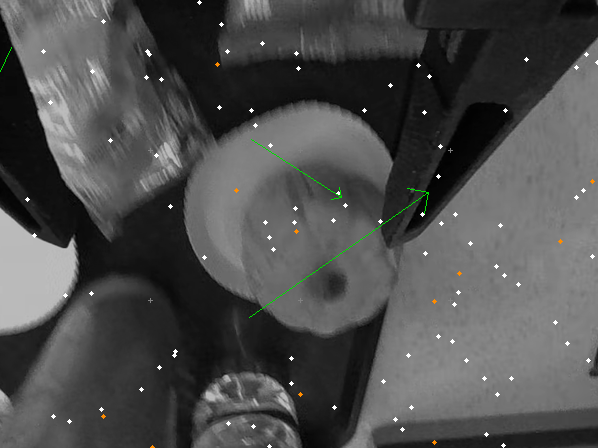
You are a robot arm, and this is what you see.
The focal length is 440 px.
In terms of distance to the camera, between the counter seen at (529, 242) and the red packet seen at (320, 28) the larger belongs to the counter.
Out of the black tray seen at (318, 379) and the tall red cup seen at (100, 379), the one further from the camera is the black tray.
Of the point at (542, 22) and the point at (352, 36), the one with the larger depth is the point at (352, 36).
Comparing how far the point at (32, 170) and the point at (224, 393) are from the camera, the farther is the point at (224, 393).
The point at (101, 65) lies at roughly 15.5cm from the camera.
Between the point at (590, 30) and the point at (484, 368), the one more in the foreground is the point at (590, 30).
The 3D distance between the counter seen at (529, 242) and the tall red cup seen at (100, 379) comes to 24.0cm.
